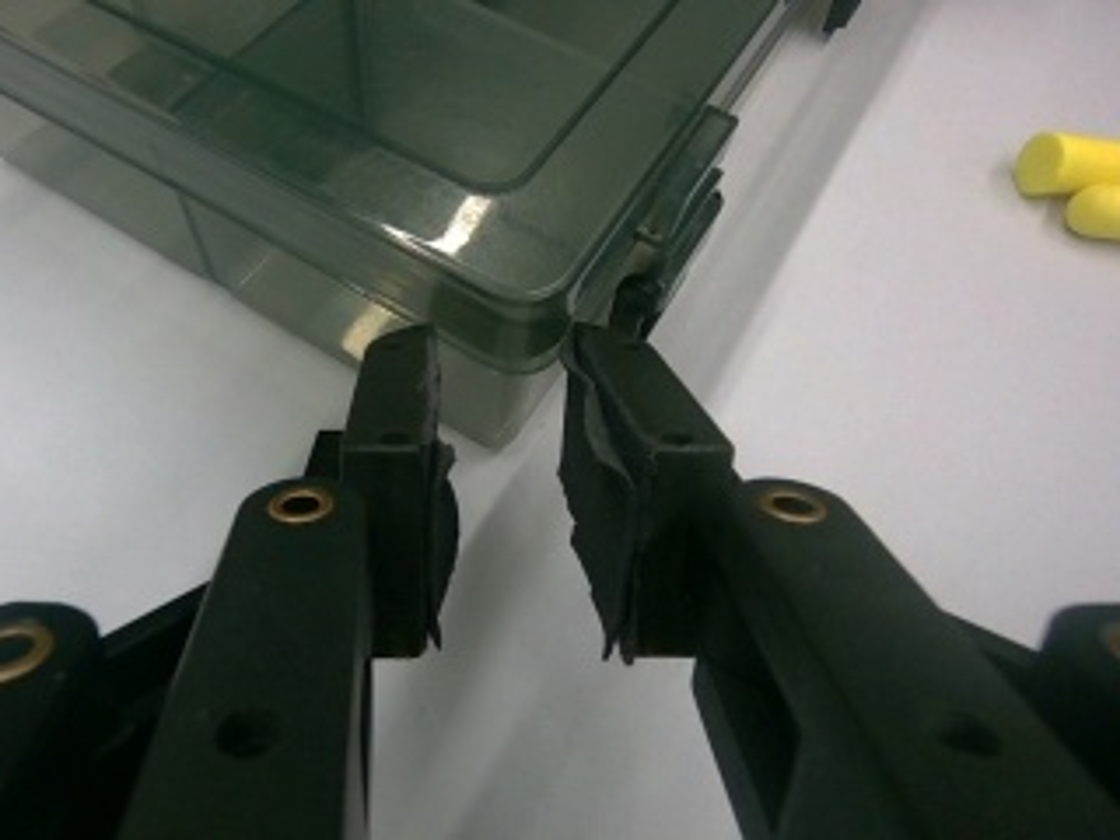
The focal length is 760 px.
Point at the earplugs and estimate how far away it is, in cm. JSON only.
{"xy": [1100, 183], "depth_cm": 15.7}
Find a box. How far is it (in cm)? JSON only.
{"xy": [446, 106], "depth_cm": 11.0}
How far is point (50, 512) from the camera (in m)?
0.126
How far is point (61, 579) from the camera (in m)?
0.121
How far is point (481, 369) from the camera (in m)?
0.100
